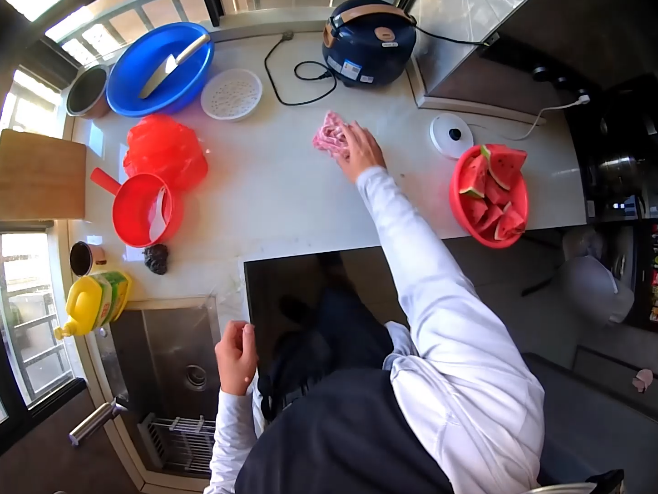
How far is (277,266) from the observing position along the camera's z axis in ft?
4.905

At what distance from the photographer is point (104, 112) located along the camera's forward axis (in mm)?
627

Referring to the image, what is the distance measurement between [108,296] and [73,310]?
0.108 m

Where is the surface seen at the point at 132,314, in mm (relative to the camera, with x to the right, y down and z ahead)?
(-692, 231, 790)

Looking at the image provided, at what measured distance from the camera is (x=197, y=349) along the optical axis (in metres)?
0.915

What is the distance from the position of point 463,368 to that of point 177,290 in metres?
0.676

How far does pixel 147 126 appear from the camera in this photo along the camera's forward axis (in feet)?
1.528

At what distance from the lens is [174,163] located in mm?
552

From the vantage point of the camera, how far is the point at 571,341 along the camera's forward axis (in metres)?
1.484

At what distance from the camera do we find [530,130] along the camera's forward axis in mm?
762

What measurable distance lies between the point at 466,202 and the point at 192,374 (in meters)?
1.079

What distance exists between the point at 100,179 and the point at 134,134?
0.171 metres

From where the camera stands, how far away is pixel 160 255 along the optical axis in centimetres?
58.1

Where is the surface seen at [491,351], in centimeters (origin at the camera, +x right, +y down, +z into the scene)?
(17.8, 10.9, 25.1)

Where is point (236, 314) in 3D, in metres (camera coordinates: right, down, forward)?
(-0.233, 0.169, 0.668)

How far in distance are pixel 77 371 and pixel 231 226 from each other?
72.9 centimetres

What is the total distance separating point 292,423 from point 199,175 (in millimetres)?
592

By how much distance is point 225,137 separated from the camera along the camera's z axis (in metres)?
0.703

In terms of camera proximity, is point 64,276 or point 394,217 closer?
point 394,217
